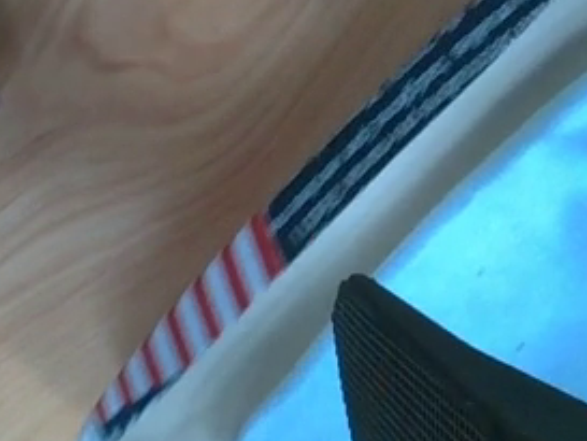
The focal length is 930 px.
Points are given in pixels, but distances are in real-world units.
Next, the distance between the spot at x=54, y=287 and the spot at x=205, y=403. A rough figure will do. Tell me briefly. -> About 5 cm.
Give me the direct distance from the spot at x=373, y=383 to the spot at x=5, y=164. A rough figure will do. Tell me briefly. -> Around 12 cm.
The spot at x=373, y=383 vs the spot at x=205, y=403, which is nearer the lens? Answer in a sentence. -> The closer one is the spot at x=373, y=383.
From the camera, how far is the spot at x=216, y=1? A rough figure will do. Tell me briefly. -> Maybe 20 cm.
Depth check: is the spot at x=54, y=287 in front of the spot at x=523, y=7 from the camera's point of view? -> no
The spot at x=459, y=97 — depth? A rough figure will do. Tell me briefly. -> About 16 cm from the camera.
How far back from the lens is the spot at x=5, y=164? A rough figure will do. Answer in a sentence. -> Its depth is about 21 cm.
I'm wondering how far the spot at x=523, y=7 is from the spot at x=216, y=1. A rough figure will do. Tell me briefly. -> Looks like 7 cm.
